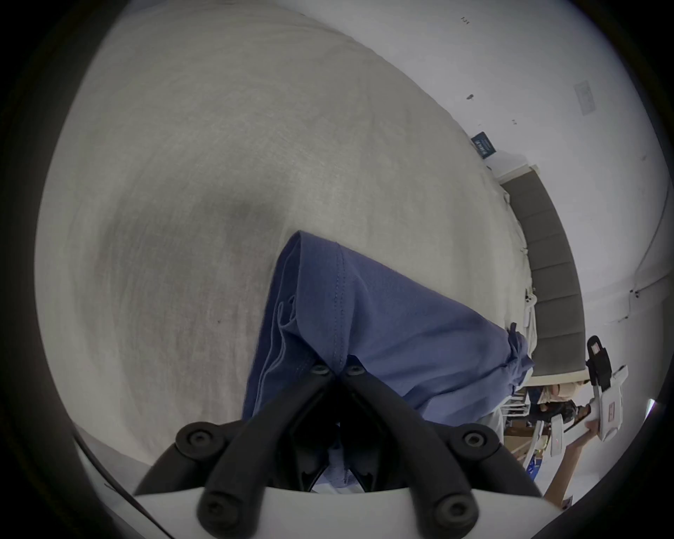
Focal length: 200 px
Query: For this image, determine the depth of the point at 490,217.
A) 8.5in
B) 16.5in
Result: B
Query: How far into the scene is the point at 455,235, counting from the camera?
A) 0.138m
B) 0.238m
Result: B
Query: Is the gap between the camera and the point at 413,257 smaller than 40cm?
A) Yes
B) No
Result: A
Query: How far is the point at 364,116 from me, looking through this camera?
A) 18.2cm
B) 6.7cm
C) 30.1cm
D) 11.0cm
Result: A
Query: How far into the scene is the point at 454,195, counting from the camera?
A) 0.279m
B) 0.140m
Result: A
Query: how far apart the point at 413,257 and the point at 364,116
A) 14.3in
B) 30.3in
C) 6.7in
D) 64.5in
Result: C
